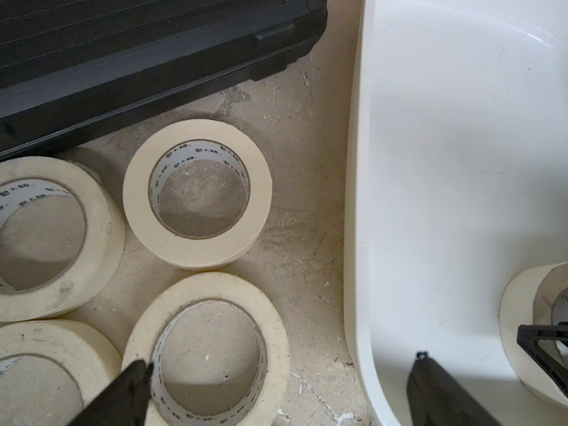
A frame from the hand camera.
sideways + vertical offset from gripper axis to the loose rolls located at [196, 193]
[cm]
Left: 8.3 centimetres, down: 4.1 centimetres.
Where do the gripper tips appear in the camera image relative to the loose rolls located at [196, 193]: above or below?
Below.
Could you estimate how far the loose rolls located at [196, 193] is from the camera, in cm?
Around 29.1 centimetres.
